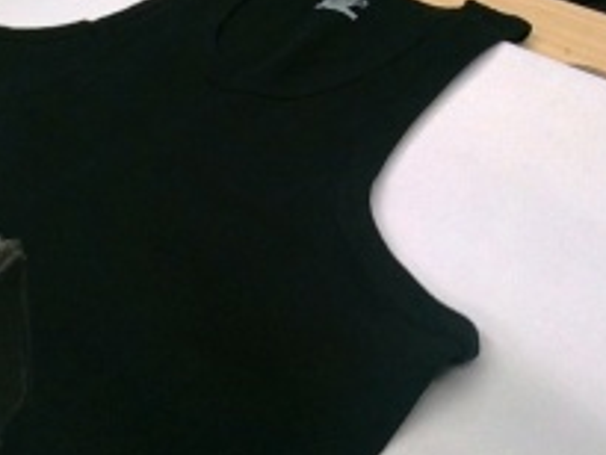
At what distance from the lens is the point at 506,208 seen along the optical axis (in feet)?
0.968

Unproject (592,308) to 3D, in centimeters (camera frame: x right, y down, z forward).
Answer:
(11.5, 3.2, 26.1)

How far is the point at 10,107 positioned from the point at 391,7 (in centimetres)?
23.4

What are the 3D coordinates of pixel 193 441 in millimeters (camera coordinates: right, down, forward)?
(-38, 75, 225)

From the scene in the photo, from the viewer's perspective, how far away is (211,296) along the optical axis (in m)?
0.265

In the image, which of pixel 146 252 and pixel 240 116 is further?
pixel 240 116

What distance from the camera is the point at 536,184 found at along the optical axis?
0.998 feet

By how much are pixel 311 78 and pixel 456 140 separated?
0.088m

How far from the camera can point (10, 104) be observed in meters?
0.351

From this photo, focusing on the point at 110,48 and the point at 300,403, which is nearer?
the point at 300,403

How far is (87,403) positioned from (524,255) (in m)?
0.187

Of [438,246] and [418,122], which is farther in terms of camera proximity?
[418,122]

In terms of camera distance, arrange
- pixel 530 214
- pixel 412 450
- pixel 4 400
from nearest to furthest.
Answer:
pixel 4 400
pixel 412 450
pixel 530 214

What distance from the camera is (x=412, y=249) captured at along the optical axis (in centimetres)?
28.2

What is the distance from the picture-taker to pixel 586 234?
28.5cm

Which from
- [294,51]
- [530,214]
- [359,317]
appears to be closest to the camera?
[359,317]

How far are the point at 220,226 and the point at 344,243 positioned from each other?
0.057 m

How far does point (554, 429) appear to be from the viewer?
0.229 metres

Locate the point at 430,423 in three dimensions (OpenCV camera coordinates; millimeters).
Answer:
(45, 70, 232)

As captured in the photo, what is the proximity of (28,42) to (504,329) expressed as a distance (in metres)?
0.322

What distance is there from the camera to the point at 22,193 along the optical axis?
1.006ft

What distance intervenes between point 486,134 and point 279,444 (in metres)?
0.188

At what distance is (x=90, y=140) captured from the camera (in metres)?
0.331
